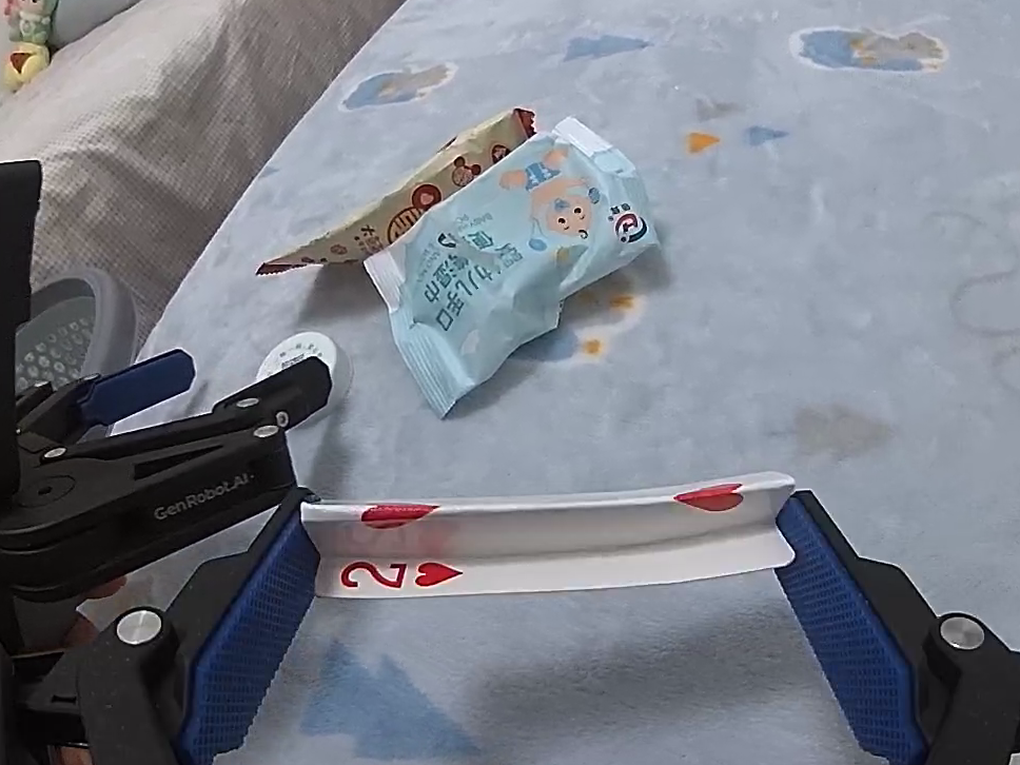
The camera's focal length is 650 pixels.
If both were identical tools, which would look smaller to this wrist camera, the white strip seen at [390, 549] or the beige snack wrapper?
(A) the white strip
(B) the beige snack wrapper
B
Reading the image from its top edge downward, does the beige snack wrapper come after the light blue wipes packet seen at [484, 273]?
(A) yes
(B) no
B
With +z pointing forward from the camera, does the beige snack wrapper have the lesser z coordinate compared with the white strip?
(A) no
(B) yes
A
